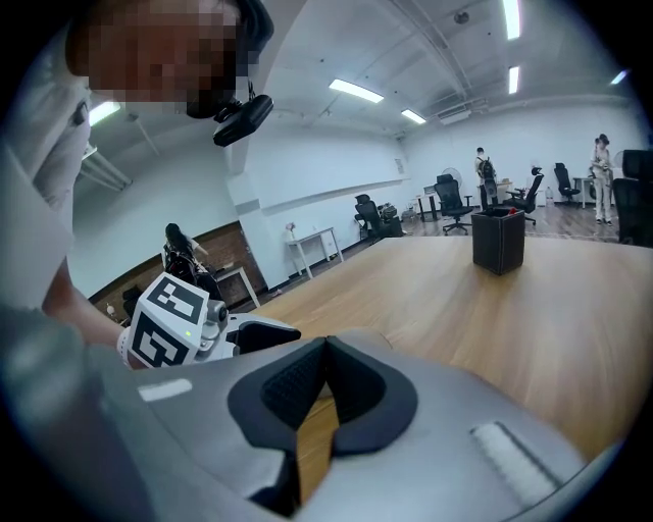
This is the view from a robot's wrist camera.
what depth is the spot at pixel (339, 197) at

347.7 centimeters

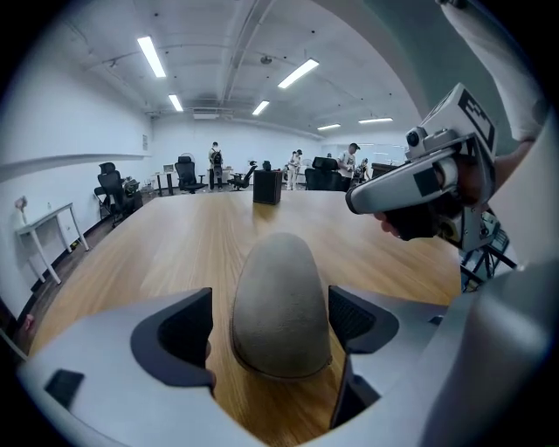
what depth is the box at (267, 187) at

44.6 centimeters

